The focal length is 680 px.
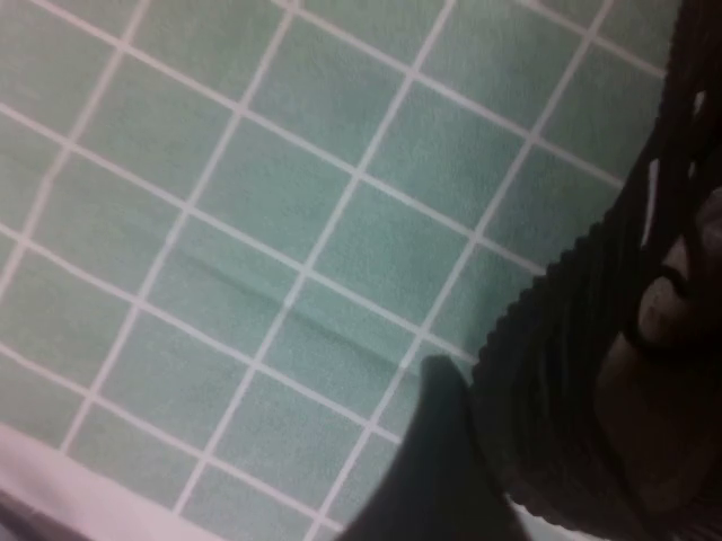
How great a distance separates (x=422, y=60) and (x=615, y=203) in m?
0.083

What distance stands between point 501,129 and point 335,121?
0.193 feet

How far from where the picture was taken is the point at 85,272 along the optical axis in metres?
0.256

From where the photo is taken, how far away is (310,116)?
9.66 inches

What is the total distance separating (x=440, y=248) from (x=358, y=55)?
0.075 meters

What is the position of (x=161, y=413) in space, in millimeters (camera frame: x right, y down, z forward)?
(-73, 48, 255)

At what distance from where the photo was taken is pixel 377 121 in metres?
0.245

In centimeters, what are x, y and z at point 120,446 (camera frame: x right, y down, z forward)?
(-8.9, 6.0, 25.7)

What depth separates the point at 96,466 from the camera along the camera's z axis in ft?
0.847

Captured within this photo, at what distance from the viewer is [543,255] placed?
24.5 cm

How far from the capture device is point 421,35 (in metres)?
0.245

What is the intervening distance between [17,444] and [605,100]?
24.8 cm

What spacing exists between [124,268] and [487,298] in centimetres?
13.4

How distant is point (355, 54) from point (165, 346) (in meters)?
0.127

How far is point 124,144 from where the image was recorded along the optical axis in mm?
255

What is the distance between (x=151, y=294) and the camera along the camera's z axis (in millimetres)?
254

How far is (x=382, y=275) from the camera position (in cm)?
24.7

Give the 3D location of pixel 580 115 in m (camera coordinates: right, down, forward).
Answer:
(0.078, -0.059, 0.241)
